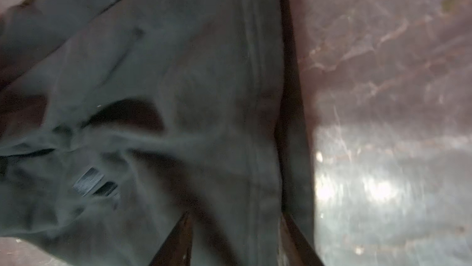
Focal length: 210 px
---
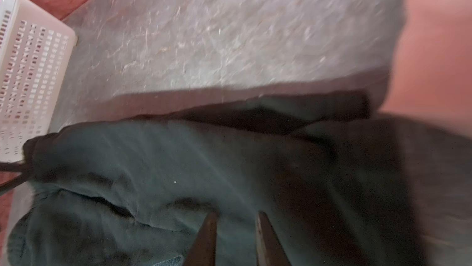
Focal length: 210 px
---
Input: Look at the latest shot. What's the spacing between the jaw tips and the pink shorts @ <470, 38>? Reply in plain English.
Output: Something like 129 mm.
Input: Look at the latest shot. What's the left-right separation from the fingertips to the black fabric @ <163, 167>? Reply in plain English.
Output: That's 61 mm to the left.
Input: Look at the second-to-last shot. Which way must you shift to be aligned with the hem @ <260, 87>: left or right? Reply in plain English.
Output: Looks like right.
